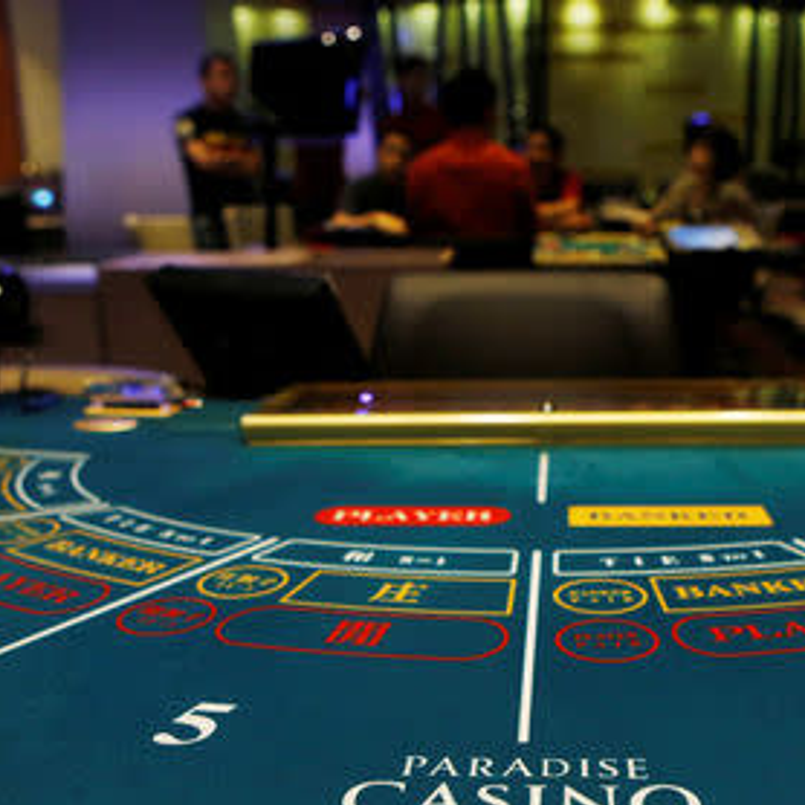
Between the chair at pixel <525, 325> and the computer monitor at pixel <259, 328>, how far is it in centimetres? Number only.
=> 51
At what distance from the camera does the chair at pixel <525, 325> appear in centimetres? Number only.
=> 266
Camera-to-computer monitor at pixel <259, 328> range in centimetres? Number only.
=> 234
